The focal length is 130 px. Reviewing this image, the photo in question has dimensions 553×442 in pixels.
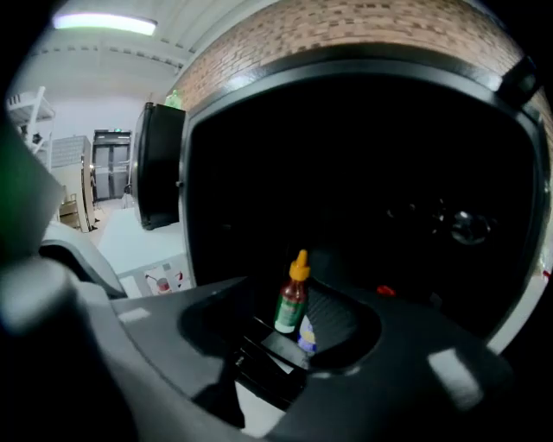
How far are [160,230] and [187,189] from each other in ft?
1.455

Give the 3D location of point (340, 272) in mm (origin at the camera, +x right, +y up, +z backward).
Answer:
(191, -167, -358)

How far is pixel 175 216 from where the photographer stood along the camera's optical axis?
0.484m

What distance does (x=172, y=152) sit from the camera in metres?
0.396

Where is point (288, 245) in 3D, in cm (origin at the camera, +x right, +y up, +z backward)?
(3.7, -9.6, -44.2)

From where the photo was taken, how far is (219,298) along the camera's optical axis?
0.059 meters

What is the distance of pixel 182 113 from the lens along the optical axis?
36.8cm

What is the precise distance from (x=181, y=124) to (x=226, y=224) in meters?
0.516

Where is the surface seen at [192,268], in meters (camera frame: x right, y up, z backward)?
(-0.137, -0.082, -0.179)

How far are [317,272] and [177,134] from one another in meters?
0.734

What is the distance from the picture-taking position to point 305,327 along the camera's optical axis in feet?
0.549

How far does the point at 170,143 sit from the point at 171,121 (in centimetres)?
9.1

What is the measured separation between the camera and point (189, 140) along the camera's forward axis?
0.133 metres

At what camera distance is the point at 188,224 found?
0.531 feet

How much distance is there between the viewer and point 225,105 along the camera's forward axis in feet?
0.311

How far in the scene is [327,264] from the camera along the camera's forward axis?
0.379 metres

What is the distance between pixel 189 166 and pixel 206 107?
0.075 metres
